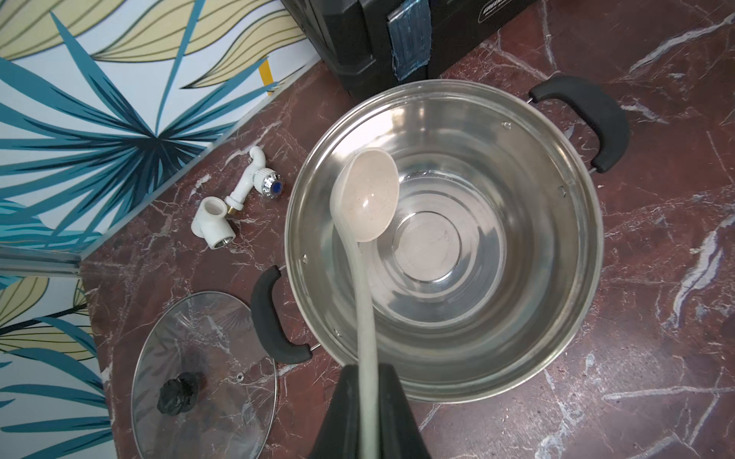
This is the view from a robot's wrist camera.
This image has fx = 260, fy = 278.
Relative to the camera, the spot at pixel (x=500, y=147) sits at a depth of 10.1 inches.
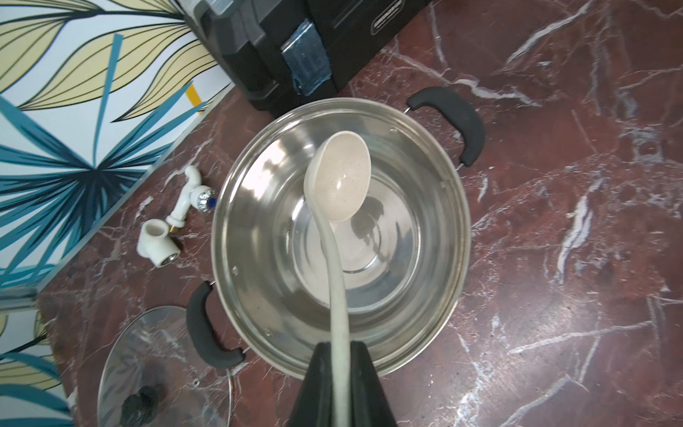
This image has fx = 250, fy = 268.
Relative to the camera, the steel pot near (x=262, y=219) sits at a depth of 12.2 inches.
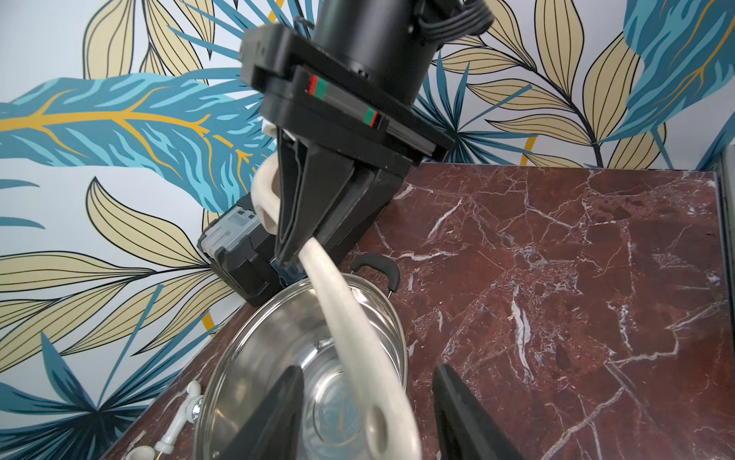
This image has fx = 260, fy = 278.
Relative to the camera, the spoon near (x=337, y=319) sits at a depth of 3.7 inches.
